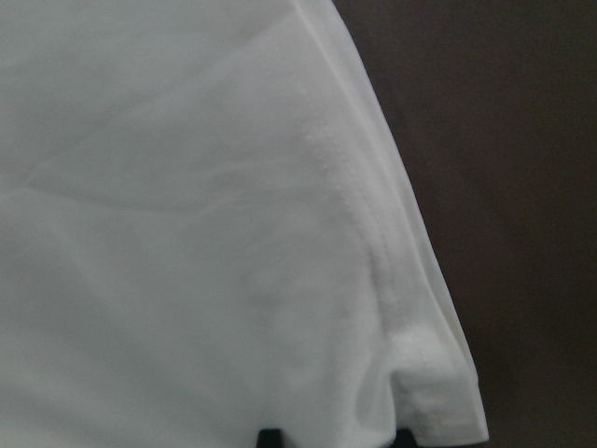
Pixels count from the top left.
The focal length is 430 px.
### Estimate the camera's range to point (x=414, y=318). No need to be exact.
0.14m

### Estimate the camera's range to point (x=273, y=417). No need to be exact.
0.15m

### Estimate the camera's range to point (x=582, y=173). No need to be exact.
0.15m

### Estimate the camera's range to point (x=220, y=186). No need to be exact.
0.15m

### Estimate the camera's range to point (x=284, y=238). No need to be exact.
0.15m

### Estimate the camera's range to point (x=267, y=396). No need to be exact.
0.15m

